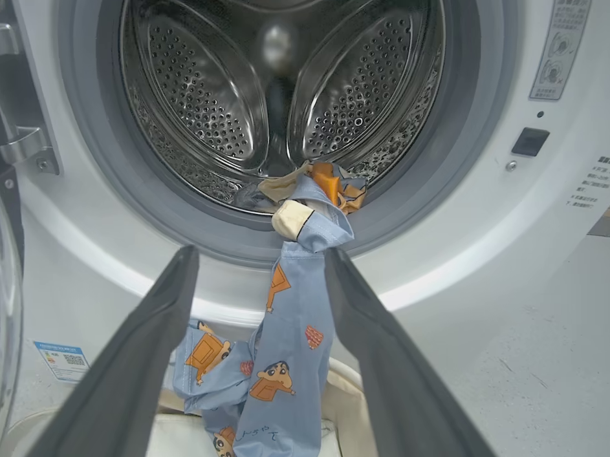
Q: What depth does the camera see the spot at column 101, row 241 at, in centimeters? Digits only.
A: 29.3
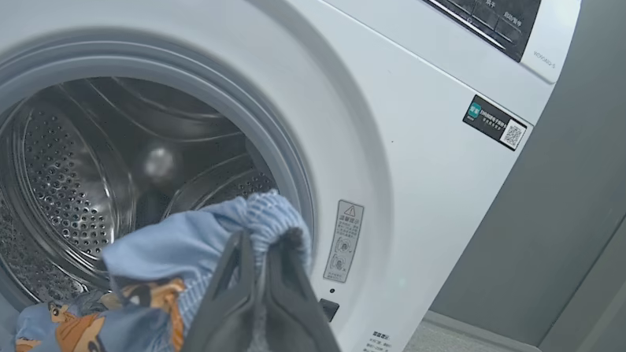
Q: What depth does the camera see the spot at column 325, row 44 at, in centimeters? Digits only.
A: 30.2
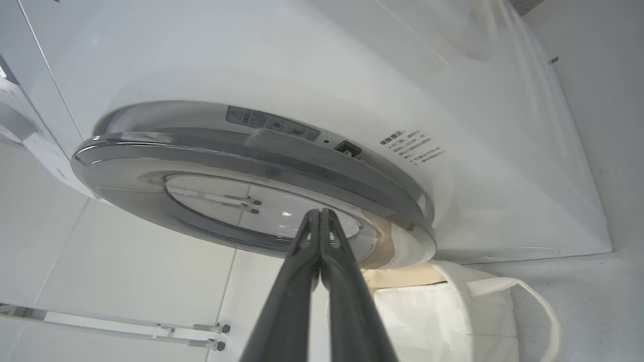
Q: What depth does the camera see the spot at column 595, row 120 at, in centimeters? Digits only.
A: 48.3
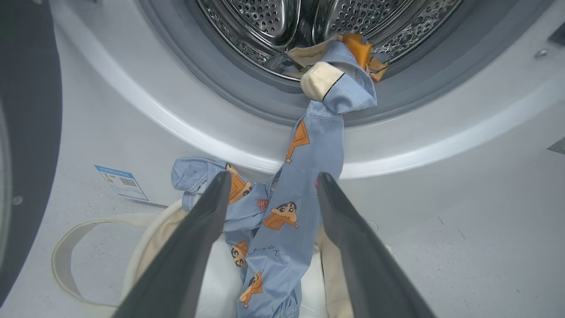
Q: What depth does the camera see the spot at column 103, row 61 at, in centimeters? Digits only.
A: 20.5
